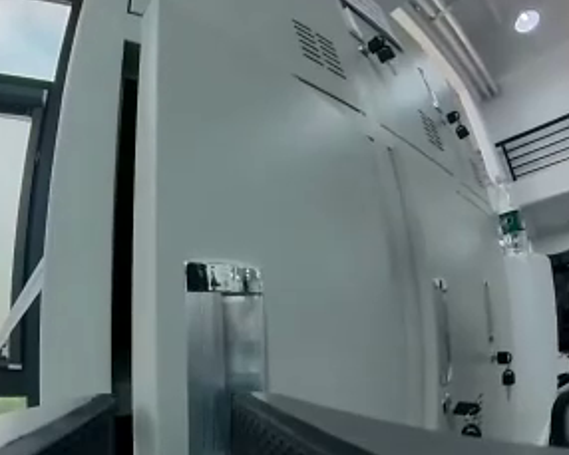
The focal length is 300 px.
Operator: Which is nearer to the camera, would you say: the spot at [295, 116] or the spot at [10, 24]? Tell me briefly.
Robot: It looks like the spot at [295, 116] is nearer.
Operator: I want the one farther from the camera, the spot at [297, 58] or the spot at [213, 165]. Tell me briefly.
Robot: It would be the spot at [297, 58].
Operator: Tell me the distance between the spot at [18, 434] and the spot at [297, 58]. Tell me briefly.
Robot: It comes to 0.324 m.
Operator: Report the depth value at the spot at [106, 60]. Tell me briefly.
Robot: I'd say 0.137 m.
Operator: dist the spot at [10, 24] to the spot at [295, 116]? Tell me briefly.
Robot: Around 1.322 m, point to point.
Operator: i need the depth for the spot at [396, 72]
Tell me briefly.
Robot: Estimated at 0.502 m.
